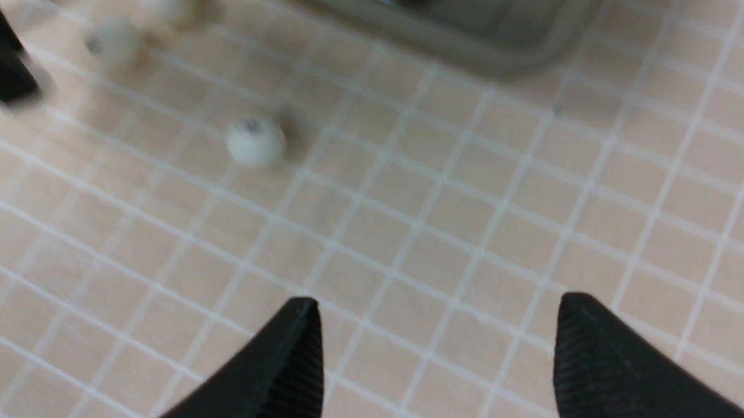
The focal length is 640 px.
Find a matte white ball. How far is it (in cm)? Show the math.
Location: (257, 142)
Endpoints: (226, 143), (285, 143)
Size in pixels = 285 - 226 = 59 px
Physical size ≈ 4.0 cm
Depth = focal length × physical size / size in pixels = 640 × 4.0 / 59 = 43.4 cm
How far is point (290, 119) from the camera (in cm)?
48.2
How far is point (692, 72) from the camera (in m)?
0.48
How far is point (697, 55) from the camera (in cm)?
48.0
